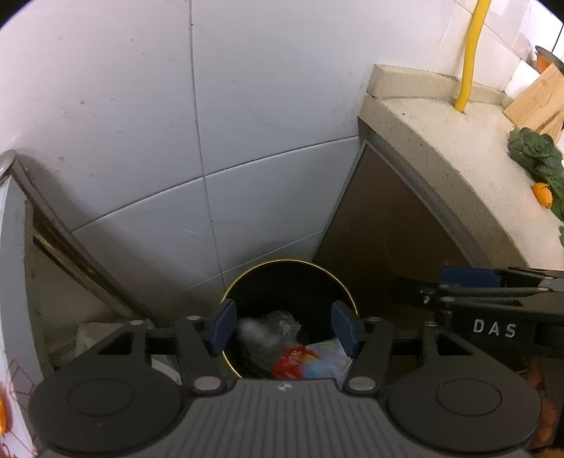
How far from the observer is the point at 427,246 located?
0.32 m

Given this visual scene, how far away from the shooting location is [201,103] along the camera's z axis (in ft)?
0.64

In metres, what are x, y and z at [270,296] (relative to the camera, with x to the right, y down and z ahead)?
(-0.027, 0.105, 0.523)

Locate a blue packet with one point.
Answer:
(326, 358)

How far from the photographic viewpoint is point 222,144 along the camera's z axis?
0.807ft

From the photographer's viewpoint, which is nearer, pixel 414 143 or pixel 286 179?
pixel 414 143

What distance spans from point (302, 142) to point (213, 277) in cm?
29.0

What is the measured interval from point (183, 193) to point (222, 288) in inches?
11.55

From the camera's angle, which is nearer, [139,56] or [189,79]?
[139,56]

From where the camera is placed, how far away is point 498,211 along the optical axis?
197 mm

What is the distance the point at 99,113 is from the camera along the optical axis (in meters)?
0.15

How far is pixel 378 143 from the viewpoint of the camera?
320mm

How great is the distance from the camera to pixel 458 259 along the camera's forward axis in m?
0.27

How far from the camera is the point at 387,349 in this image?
7.5cm

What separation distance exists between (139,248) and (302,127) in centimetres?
24.8

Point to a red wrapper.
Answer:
(291,363)

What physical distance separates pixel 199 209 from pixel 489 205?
32.3 cm

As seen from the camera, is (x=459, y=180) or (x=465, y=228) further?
(x=465, y=228)

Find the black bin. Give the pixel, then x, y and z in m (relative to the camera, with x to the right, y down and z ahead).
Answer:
(293, 282), at (0.018, 0.072, 0.492)

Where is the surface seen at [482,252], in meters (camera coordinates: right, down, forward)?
(0.217, 0.009, 0.226)
